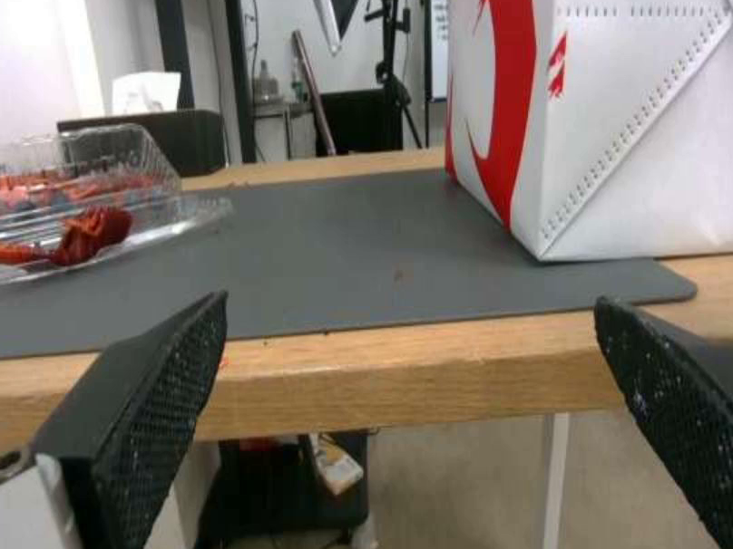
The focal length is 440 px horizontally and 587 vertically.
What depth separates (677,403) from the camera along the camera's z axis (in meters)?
0.088

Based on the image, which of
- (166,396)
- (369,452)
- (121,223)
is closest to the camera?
(166,396)

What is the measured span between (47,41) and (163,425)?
89.3cm

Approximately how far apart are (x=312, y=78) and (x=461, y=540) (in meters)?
2.121

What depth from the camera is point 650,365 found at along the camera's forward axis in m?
0.096

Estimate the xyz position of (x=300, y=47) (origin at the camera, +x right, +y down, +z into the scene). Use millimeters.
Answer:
(-392, -1018, 2652)

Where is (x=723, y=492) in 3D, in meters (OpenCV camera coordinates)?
(0.064, 0.029, 0.076)

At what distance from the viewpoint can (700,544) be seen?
3.342ft

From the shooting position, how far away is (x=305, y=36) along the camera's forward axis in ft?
8.825

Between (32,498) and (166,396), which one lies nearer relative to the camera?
(32,498)

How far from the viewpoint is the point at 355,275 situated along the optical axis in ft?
0.835

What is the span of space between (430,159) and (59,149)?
45.8 centimetres

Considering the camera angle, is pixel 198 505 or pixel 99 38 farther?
pixel 198 505

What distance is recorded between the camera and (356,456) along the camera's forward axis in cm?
128.2

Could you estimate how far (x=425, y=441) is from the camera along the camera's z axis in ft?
4.707

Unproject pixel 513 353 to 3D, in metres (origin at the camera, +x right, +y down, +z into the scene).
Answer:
(0.058, 0.024, 0.173)

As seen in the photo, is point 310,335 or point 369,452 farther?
point 369,452

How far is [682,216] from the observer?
0.767 ft

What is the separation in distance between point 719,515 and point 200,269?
0.900 feet

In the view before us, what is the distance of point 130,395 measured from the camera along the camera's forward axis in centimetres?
7.7

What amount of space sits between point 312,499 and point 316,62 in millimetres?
2112

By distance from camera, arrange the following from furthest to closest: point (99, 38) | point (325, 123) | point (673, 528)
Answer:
point (325, 123) → point (673, 528) → point (99, 38)

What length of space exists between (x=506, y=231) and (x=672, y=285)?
0.111m
